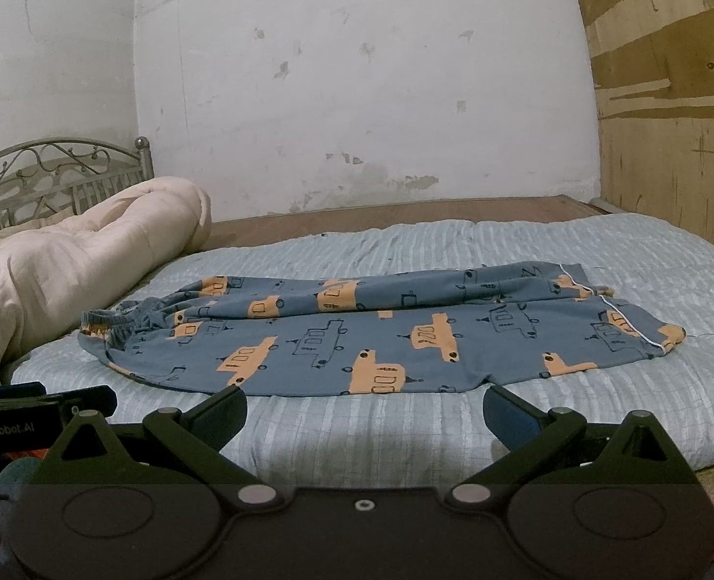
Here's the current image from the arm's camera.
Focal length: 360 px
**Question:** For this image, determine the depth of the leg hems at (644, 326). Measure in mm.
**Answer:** ~259 mm

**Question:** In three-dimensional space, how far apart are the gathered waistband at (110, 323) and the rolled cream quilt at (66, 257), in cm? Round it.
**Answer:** ~29 cm

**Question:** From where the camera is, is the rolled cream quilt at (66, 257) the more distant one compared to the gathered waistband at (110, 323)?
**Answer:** yes

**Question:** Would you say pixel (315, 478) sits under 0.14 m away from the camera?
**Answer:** no

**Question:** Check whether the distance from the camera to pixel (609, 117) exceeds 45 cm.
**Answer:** yes

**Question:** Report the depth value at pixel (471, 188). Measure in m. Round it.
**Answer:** ~1.47 m

